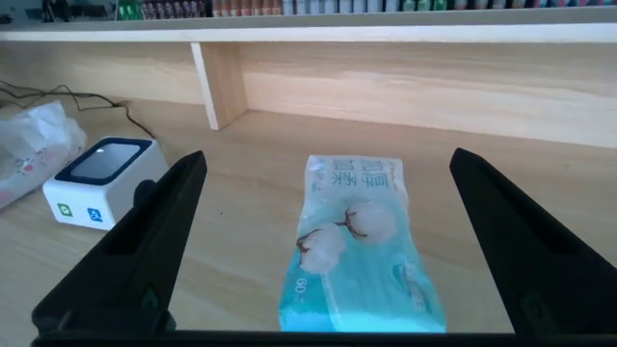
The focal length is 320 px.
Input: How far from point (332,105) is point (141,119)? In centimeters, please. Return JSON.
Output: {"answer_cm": 40.1}
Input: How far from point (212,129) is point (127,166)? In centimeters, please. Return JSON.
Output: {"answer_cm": 21.5}
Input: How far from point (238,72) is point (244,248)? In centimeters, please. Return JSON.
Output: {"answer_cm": 39.8}
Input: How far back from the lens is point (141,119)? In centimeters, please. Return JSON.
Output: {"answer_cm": 65.2}
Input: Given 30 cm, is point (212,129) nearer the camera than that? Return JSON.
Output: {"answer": false}
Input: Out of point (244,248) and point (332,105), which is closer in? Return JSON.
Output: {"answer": "point (244,248)"}
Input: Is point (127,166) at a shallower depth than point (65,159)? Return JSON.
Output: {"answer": true}
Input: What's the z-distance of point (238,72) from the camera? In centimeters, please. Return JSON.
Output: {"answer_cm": 60.8}
